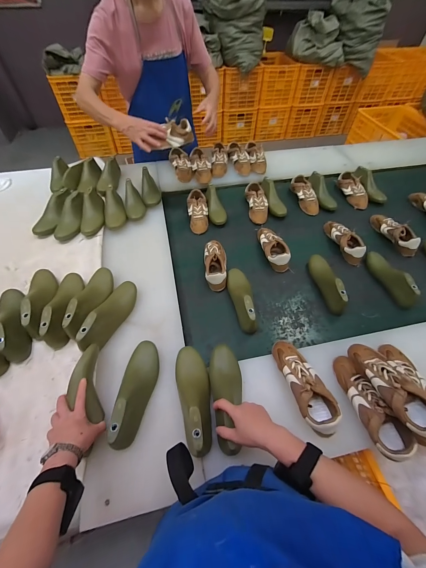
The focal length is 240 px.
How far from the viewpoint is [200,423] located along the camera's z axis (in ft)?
1.577

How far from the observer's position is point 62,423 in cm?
48.2

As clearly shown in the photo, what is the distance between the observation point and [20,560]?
28.0 centimetres

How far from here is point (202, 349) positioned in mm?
703

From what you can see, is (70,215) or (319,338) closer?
(319,338)

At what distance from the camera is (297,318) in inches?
30.41

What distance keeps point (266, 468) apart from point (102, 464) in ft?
1.121

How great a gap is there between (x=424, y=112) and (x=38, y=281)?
8.780ft

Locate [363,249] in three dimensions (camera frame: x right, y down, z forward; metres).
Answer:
(0.542, -0.125, 0.868)

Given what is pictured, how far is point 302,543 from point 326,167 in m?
1.554

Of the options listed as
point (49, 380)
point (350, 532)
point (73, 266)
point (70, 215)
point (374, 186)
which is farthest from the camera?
point (374, 186)

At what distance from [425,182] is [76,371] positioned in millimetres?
1782

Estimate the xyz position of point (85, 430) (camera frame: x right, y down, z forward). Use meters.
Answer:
(-0.249, 0.285, 0.471)

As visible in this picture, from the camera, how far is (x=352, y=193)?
1.132m

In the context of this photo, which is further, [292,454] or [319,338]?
[319,338]

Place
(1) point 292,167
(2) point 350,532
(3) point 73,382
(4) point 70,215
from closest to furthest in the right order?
(2) point 350,532
(3) point 73,382
(4) point 70,215
(1) point 292,167

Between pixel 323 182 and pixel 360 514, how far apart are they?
1.144m

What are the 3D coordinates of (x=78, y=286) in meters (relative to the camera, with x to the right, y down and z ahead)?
(-0.411, 0.008, 0.738)

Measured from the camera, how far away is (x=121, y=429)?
19.21 inches

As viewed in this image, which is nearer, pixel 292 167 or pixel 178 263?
pixel 178 263

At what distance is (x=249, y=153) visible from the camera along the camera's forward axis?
121.2 cm

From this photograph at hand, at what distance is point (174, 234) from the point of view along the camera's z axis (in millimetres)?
997

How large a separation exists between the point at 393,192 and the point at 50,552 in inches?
70.34
